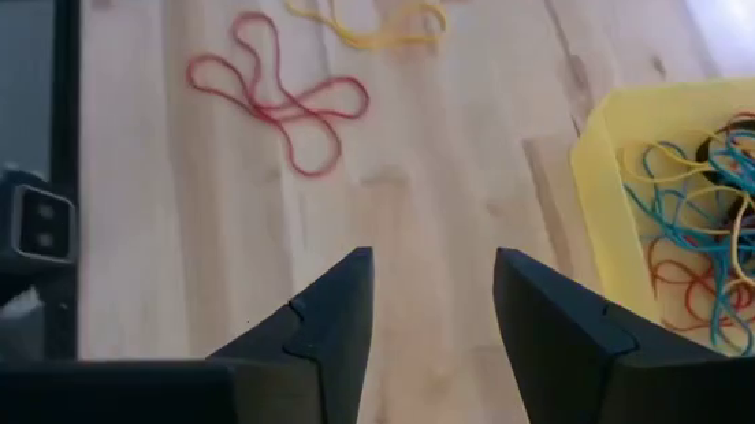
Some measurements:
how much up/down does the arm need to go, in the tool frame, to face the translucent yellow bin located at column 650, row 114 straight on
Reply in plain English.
Relative to where the jaws point in the wrist view, the translucent yellow bin is 0.2 centimeters up.

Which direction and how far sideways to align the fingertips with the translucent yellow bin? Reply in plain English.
Relative to the jaws, the side-to-side position of the translucent yellow bin is 15.8 centimeters to the right.

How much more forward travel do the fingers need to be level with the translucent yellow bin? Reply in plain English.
Projected onto the approach axis, the distance from the fingertips to the translucent yellow bin comes to 20.3 centimeters.

